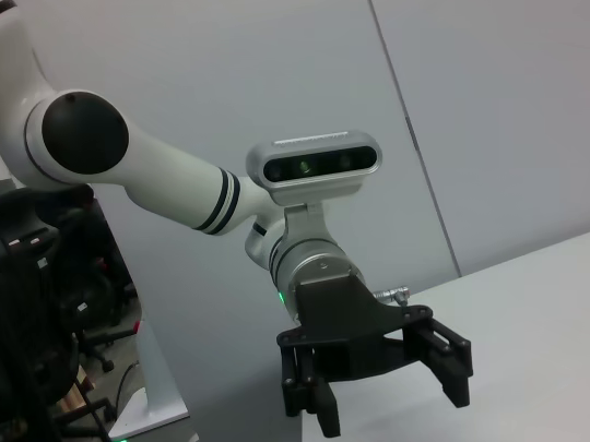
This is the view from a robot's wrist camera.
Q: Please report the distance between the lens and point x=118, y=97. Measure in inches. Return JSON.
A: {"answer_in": 33.2}
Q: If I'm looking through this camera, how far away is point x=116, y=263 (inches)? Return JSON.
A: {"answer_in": 173.0}
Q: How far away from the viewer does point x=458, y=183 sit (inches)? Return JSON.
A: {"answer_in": 33.7}
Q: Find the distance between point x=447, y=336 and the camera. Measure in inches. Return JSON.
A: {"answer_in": 16.8}
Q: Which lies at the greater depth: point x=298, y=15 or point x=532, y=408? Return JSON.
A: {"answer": "point x=298, y=15"}
